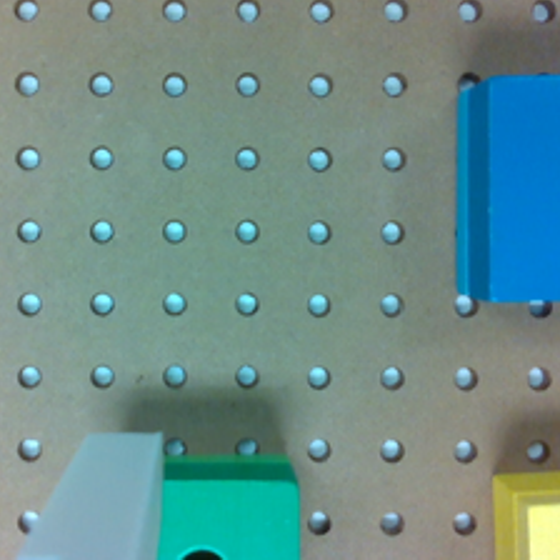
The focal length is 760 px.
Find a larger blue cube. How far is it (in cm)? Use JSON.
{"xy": [531, 186], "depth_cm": 23.4}
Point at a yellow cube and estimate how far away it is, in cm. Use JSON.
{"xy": [536, 516], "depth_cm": 3.0}
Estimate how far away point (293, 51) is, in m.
0.260
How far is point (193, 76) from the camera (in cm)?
26.0
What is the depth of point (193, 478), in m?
0.237
